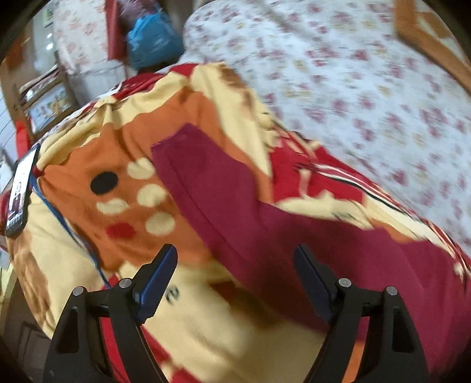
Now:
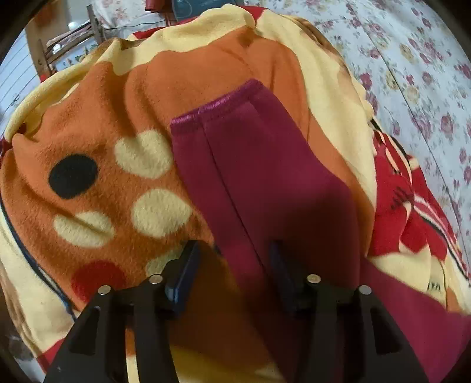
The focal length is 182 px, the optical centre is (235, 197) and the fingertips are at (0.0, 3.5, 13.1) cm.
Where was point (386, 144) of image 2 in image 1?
[289, 137]
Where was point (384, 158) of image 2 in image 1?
[285, 146]
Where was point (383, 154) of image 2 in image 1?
[285, 144]
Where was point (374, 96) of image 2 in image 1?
[277, 107]
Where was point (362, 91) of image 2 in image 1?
[263, 108]
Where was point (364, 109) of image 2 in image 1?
[259, 121]
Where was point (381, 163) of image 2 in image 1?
[281, 151]
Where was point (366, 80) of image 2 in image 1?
[270, 97]
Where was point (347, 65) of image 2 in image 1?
[254, 92]
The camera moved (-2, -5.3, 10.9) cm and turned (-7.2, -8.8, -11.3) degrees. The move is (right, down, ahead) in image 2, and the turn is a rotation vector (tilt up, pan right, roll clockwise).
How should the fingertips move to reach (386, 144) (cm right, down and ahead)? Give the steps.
Same point in image 1: (289, 137)
Lens distortion: too large to triangulate
Depth by eye: about 15.4 cm
Right of the camera: about 18.1 cm
Down from the camera: about -6.4 cm
Offset = (right, down, depth) - fingertips = (18.1, -6.4, 15.4) - (0.0, 3.5, 13.1) = (18.1, -9.9, 2.3) cm
Between the fingers? no
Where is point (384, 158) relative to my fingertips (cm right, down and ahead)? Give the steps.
Same point in image 1: (285, 146)
Lens distortion: too large to triangulate
Depth by eye: about 14.8 cm
Right of the camera: about 16.6 cm
Down from the camera: about -4.4 cm
Offset = (right, down, depth) - fingertips = (16.6, -4.4, 14.8) - (0.0, 3.5, 13.1) = (16.6, -7.9, 1.7) cm
Between the fingers? no
